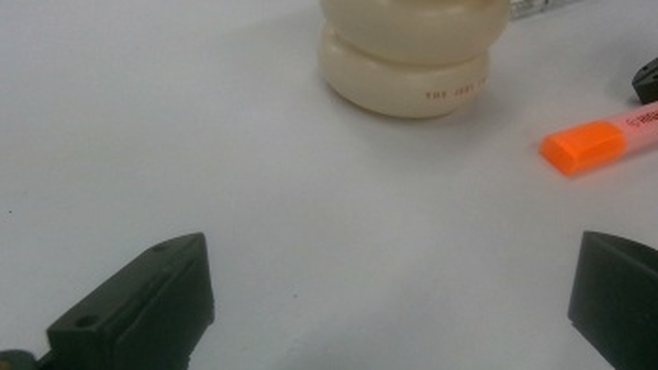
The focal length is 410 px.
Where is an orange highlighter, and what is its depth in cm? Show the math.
Pixel: (591, 144)
Endpoints: (618, 115), (630, 152)
Apparent size = √((630 - 618)² + (152 - 115)²) = 39 px
Physical size ≈ 2.2 cm
Distance = focal length × physical size / apparent size = 410 × 2.2 / 39 = 23.1 cm
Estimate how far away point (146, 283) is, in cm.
7.1
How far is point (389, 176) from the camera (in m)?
0.20
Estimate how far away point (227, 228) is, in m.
0.17
